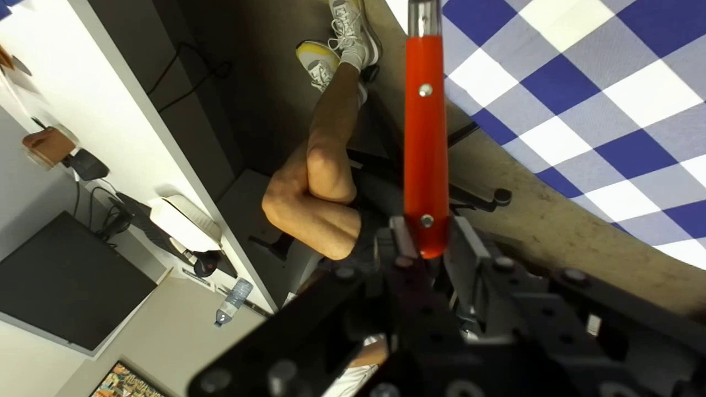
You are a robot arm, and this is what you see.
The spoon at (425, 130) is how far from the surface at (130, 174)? 1.23 m
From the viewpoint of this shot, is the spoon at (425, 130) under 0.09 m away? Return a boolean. false
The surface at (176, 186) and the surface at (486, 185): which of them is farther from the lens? the surface at (486, 185)
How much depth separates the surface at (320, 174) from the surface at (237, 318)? 1.09 m
